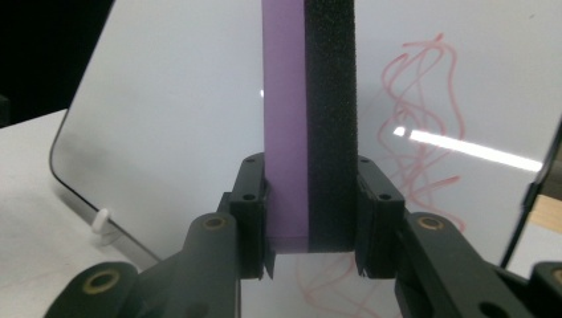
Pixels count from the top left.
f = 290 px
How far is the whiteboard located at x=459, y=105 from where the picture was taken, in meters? The camera depth at the whiteboard located at x=459, y=105 is 0.160 metres.
